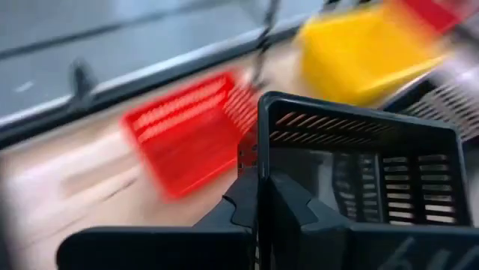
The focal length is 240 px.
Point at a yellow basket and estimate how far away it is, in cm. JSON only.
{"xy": [364, 55], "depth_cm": 37.1}
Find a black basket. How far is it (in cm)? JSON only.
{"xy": [397, 183], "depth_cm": 18.3}
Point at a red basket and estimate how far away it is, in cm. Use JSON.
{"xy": [187, 128], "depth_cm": 32.1}
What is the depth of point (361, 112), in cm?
12.9
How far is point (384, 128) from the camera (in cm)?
14.7
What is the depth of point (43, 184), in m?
0.27
